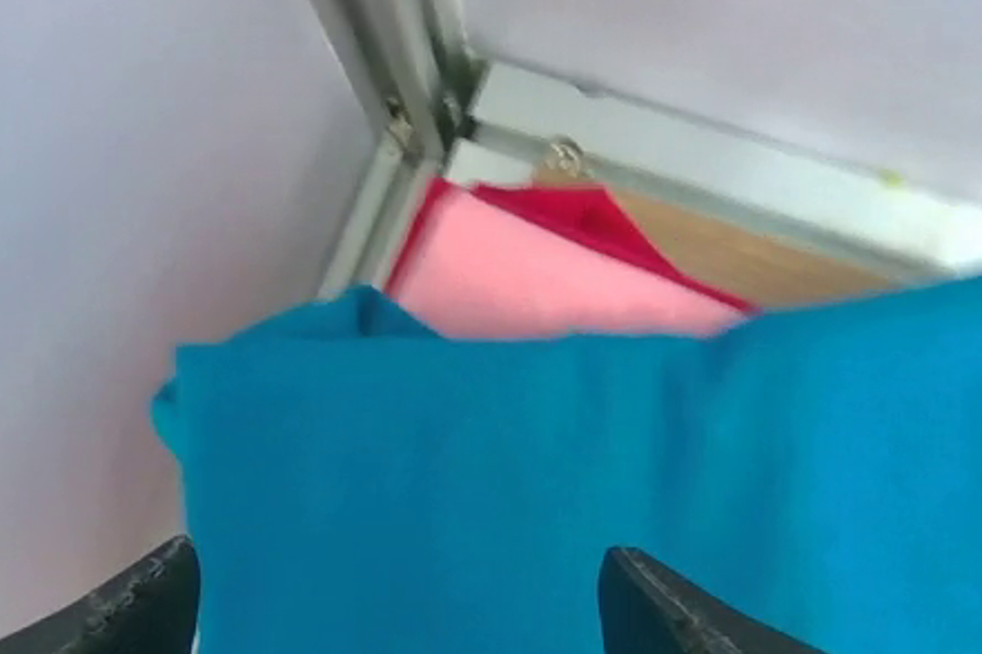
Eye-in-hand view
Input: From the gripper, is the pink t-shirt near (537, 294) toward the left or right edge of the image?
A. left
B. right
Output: B.
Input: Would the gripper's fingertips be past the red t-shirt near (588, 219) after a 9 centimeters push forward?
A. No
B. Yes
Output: A.
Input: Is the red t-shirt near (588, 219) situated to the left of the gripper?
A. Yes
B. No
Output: B.
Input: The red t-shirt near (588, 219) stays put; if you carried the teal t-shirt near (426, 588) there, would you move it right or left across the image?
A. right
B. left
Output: A.
